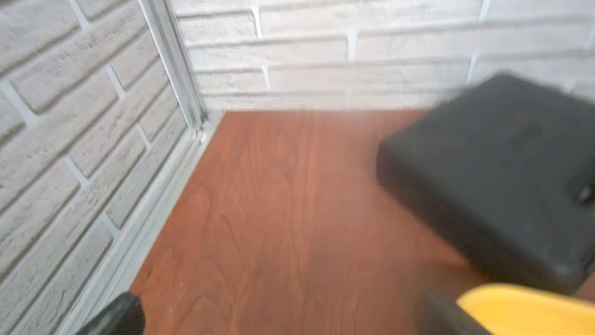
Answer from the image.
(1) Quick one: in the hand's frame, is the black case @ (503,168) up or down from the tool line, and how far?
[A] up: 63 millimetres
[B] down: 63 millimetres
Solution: B
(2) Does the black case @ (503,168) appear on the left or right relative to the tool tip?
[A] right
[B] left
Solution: A
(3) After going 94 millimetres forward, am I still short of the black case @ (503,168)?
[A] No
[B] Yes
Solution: B
